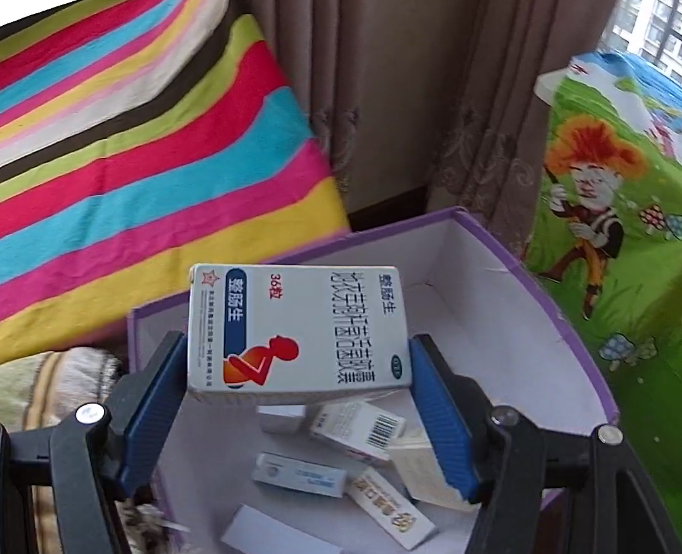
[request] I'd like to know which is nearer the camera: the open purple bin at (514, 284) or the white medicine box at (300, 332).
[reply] the white medicine box
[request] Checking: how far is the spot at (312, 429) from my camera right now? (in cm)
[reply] 28.6 cm
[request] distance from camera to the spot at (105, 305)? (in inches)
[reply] 10.0 in
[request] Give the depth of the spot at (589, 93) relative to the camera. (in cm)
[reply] 37.2 cm
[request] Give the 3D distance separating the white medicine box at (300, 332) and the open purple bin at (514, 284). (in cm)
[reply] 26.0 cm
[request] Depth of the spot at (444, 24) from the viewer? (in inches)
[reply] 27.6 in
